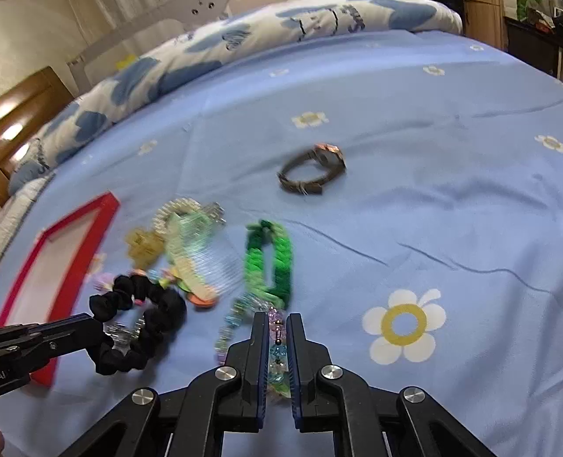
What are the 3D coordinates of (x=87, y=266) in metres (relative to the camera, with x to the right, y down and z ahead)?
(-0.231, 0.041, 0.261)

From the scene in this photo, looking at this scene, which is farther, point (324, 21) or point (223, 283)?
point (324, 21)

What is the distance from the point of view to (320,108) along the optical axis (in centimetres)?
36.3

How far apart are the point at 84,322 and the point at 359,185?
0.236 m

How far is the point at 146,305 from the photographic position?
0.640 ft

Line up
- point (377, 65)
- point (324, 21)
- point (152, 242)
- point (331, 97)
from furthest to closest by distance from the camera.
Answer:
point (324, 21) → point (377, 65) → point (331, 97) → point (152, 242)

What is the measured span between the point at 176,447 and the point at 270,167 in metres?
0.272

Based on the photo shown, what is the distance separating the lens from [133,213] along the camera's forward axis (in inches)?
12.46

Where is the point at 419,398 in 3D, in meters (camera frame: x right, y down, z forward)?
(0.041, 0.048, 0.060)

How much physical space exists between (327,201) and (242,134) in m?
0.205

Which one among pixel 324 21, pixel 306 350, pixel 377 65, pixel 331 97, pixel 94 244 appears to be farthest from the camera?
pixel 324 21

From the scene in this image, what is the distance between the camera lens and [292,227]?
0.704 ft

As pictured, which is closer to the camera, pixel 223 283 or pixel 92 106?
pixel 223 283

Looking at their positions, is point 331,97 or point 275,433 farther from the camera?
point 331,97

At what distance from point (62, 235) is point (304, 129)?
437 mm

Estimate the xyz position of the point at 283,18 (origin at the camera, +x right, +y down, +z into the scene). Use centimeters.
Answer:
(1.1, -71.7, 71.1)

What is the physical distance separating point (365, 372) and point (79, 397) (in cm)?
22.0

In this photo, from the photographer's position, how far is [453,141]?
23.8 cm

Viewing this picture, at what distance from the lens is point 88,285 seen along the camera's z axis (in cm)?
24.3

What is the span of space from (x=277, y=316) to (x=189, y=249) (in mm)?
106

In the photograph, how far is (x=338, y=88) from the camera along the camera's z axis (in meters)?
0.410

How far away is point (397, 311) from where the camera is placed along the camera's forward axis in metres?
0.137

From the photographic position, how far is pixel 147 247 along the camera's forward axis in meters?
0.230
